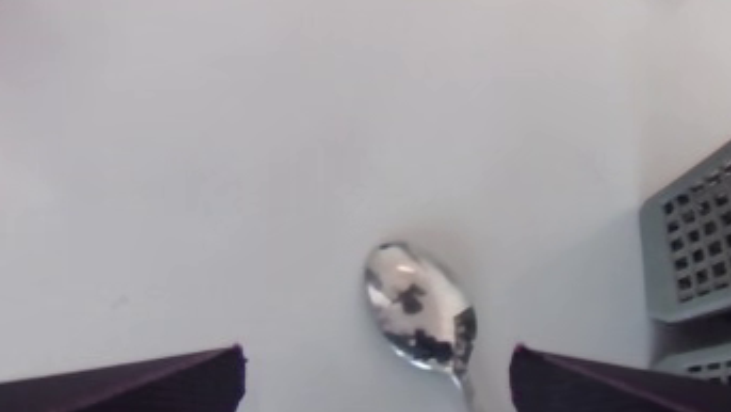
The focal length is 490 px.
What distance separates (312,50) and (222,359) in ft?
0.40

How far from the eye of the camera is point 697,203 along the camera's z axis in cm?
13.1

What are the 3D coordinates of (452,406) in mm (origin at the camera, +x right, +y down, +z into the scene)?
(26, 60, 135)

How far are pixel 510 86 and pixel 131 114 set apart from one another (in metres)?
0.14

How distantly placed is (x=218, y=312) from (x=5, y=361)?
8.1 centimetres

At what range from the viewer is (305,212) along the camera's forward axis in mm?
153

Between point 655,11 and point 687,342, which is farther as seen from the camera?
point 655,11

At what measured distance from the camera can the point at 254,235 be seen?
14.8cm

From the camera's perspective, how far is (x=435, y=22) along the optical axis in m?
0.19

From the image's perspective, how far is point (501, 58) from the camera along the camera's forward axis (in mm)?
185

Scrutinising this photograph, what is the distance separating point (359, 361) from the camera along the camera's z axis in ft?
0.45

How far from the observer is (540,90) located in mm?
181

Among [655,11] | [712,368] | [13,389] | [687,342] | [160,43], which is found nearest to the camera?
[13,389]

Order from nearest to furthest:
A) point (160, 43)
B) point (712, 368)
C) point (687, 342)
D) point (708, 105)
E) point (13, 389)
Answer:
point (13, 389) < point (712, 368) < point (687, 342) < point (160, 43) < point (708, 105)

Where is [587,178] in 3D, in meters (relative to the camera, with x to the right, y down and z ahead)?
(0.083, -0.011, 0.169)

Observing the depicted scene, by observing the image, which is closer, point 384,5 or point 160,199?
point 160,199

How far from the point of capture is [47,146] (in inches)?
5.99

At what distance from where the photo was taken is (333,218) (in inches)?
6.02

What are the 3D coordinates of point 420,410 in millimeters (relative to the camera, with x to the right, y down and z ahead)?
(16, 60, 134)

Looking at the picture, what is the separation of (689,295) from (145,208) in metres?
0.18

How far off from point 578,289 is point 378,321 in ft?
0.23

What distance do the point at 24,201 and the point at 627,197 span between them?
8.87 inches
